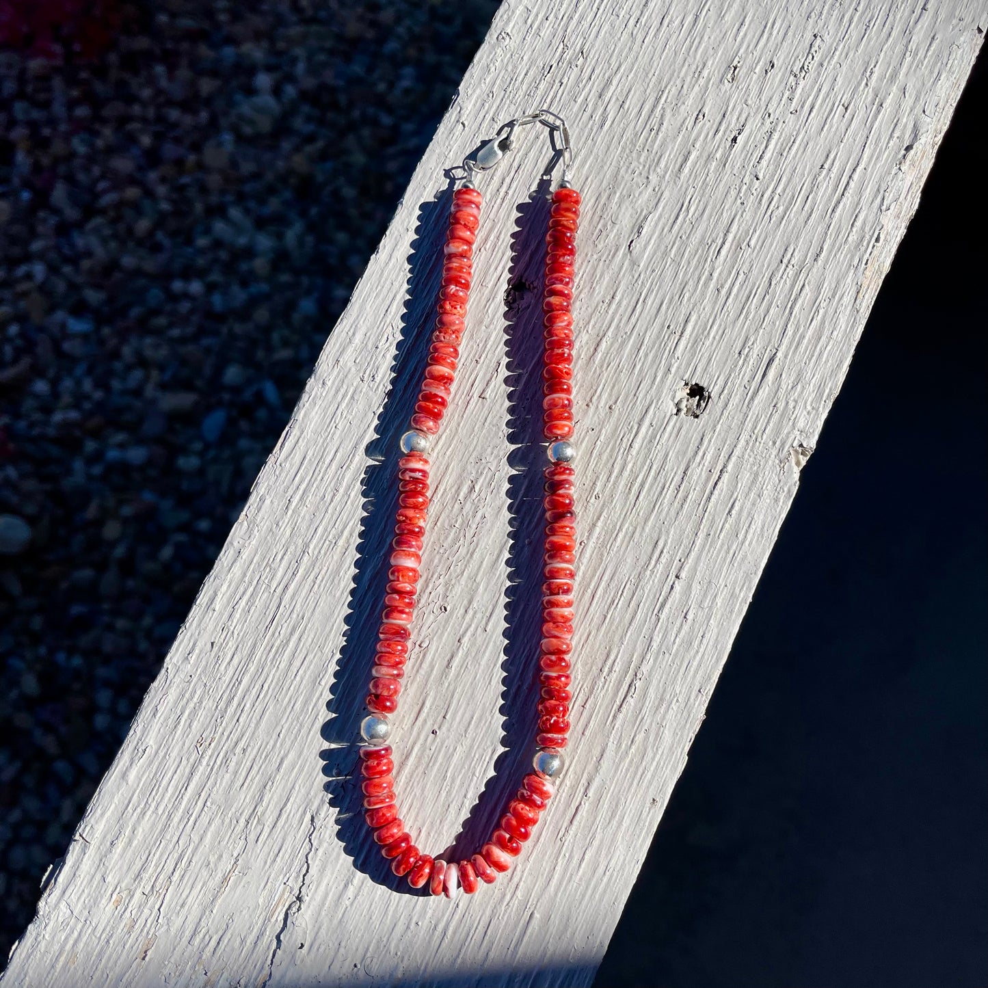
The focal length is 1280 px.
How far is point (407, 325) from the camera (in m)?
0.366
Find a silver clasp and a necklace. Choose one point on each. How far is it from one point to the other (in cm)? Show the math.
Silver clasp: at (508, 143), depth ≈ 37.1 cm
Necklace: at (413, 537), depth ≈ 34.9 cm
Offset in the image plane ≈ 11.6 cm
Depth offset = 37.1 − 34.9 = 2.2 cm
Distance = √(offset in the image plane² + depth offset²) = √(11.6² + 2.2²) = 11.8 cm
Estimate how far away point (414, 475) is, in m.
0.351
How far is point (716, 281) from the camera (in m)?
0.364
